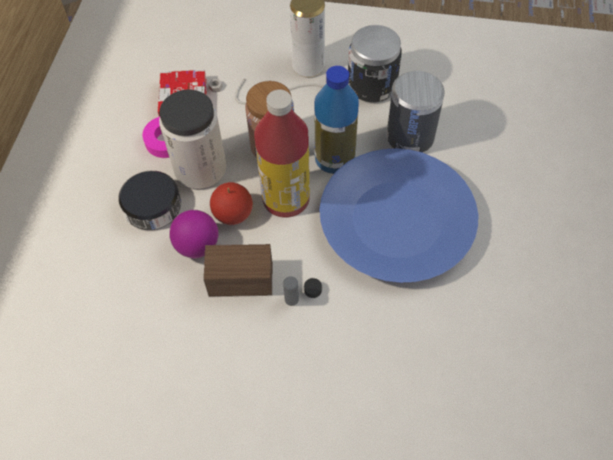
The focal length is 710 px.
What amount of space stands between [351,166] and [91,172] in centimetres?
39.0

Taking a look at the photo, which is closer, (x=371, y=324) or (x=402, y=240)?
(x=371, y=324)

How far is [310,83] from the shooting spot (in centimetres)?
115.4

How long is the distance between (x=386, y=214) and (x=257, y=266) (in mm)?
214

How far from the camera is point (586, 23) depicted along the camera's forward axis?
8.286 ft

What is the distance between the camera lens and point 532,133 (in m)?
1.100

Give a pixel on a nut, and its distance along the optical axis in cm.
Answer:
[215,83], 115.8 cm

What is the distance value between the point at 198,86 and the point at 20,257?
0.373m

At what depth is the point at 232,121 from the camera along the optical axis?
1.121 metres

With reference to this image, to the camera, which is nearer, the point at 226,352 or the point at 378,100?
the point at 226,352

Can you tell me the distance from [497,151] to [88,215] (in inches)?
24.24

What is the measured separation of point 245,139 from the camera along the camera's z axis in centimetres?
110.3

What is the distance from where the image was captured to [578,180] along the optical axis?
3.457 ft

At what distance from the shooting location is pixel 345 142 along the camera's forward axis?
1005mm

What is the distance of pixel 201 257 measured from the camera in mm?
979

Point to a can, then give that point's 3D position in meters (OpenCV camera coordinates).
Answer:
(307,36), at (0.002, -0.294, 1.085)

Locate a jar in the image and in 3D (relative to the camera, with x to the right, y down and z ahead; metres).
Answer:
(192, 138), at (-0.152, -0.122, 0.953)

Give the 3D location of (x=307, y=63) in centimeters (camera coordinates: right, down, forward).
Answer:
(0.2, -26.5, 113.4)

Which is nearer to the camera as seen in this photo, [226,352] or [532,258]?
[226,352]

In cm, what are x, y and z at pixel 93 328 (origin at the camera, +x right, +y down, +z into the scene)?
(-28.2, 13.0, 94.4)
